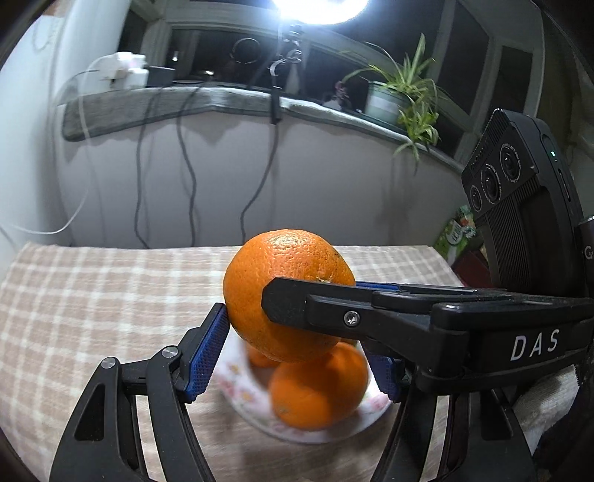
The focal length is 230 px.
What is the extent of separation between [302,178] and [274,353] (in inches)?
16.19

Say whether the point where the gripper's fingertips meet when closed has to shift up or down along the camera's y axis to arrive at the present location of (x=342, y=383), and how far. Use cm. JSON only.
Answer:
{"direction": "down", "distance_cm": 4.8}

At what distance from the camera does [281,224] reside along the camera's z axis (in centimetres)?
52.4

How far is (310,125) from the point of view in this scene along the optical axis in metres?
0.39

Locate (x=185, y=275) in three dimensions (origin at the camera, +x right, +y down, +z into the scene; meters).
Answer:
(-0.124, 0.034, 0.243)

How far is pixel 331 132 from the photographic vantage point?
407 millimetres

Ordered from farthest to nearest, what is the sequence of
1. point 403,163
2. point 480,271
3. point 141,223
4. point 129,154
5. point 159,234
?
point 480,271 > point 403,163 > point 159,234 > point 141,223 > point 129,154

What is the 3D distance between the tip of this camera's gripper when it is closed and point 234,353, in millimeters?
80

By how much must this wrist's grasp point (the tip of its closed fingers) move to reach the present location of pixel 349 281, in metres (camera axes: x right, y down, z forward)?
(0.029, -0.017, -0.020)

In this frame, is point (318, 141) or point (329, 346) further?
point (318, 141)

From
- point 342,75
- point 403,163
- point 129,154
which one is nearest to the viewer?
point 129,154

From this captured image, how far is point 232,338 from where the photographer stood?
0.18 meters

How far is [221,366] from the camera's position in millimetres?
148

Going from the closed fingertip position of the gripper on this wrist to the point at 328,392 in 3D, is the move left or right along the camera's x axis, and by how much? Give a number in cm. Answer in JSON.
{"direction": "right", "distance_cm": 2.2}

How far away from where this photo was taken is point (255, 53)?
81.9 cm

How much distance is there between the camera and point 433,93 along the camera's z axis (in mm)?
400

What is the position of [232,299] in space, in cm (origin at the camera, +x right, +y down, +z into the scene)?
(-2.8, 2.5, 10.2)

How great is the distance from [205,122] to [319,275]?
1.174 feet

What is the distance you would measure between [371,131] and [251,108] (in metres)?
0.26

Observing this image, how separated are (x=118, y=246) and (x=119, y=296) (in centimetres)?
31.3

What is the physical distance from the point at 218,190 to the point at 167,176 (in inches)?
4.16

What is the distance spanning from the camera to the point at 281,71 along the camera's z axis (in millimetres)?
332

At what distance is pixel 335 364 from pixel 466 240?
0.80 meters

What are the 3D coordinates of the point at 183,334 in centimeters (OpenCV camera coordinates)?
(-10.4, 8.4, 18.8)

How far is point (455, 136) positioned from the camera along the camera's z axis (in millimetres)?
1350

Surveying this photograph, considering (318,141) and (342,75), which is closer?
(318,141)

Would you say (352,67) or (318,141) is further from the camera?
(352,67)
